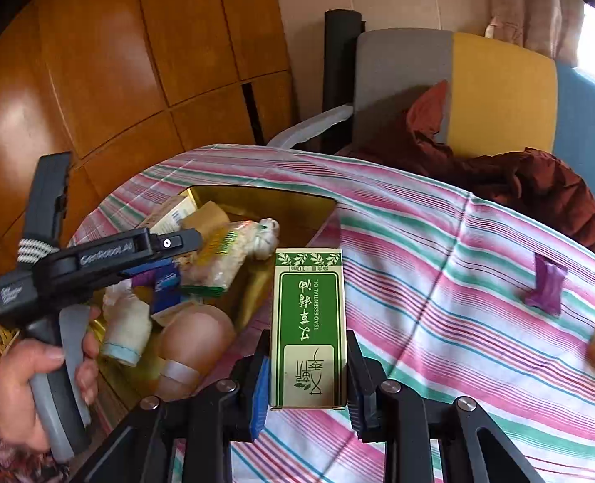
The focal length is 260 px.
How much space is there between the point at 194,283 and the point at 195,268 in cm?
1.6

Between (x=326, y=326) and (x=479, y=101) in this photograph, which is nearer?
(x=326, y=326)

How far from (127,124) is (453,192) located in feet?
3.200

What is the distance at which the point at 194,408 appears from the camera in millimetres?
60

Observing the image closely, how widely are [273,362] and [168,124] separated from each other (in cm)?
102.0

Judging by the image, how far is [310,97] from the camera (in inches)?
49.76

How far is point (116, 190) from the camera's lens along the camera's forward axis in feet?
2.251

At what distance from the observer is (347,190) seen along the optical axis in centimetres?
37.3

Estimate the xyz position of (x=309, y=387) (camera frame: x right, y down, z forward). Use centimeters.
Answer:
(0.4, 5.6, 8.7)

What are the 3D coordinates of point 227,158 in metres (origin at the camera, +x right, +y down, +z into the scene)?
(-0.174, -0.211, 0.603)

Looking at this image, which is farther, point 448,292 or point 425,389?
point 448,292

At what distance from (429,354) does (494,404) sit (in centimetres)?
7.7

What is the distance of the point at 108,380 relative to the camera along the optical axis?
19.3 centimetres

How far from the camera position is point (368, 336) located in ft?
0.644

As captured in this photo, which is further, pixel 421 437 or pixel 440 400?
pixel 440 400

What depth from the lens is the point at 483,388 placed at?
13.6 centimetres

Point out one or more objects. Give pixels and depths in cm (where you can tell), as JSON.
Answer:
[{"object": "gold box", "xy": [267, 200], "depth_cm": 33.1}, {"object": "purple wrapper", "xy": [548, 285]}, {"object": "green essential-oil box", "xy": [308, 325], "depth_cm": 9.9}, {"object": "chair", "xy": [504, 88]}]

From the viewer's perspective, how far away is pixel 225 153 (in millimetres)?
639
